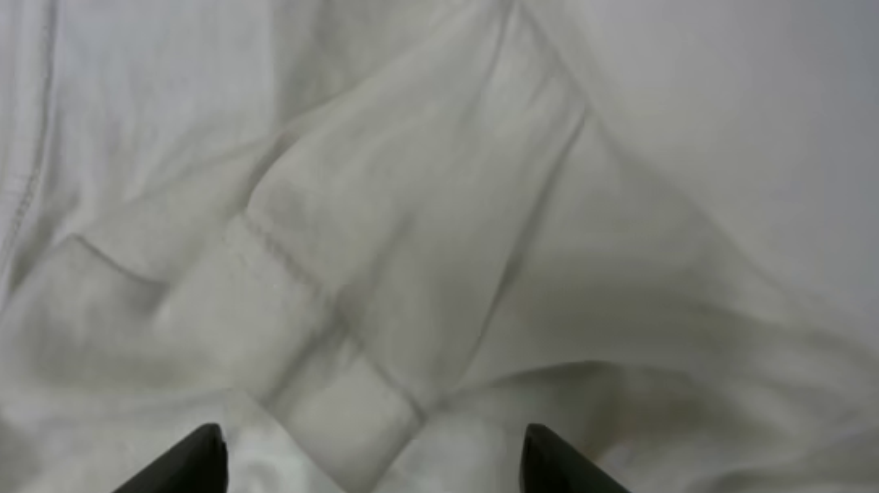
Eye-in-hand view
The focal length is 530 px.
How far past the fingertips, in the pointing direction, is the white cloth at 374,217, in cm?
5.7
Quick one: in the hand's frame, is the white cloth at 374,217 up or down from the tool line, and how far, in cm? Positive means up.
2.4
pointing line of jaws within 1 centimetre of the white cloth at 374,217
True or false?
False.
